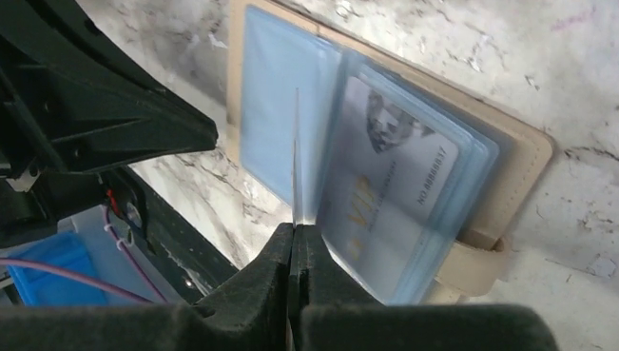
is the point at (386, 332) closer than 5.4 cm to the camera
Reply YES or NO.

YES

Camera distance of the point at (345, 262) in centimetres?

approx. 20.0 cm

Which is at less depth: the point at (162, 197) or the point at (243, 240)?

the point at (243, 240)

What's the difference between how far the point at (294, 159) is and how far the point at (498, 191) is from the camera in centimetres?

approx. 5.5 cm

